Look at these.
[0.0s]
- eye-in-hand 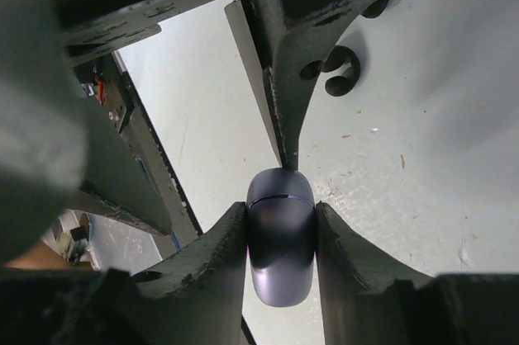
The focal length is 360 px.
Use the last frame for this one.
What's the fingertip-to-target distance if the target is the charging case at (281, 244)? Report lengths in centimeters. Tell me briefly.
Around 2.6 cm, I'd say.
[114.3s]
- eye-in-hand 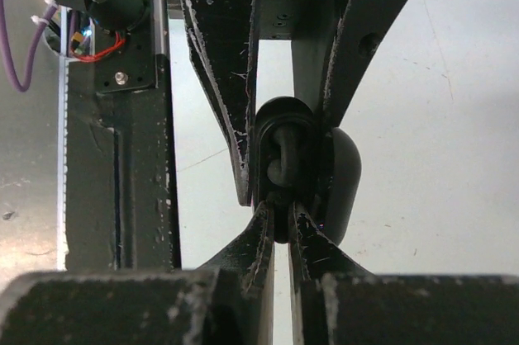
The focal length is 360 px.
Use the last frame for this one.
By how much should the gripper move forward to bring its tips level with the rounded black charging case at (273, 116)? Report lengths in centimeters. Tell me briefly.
The rounded black charging case at (273, 116) is 1.3 cm ahead.
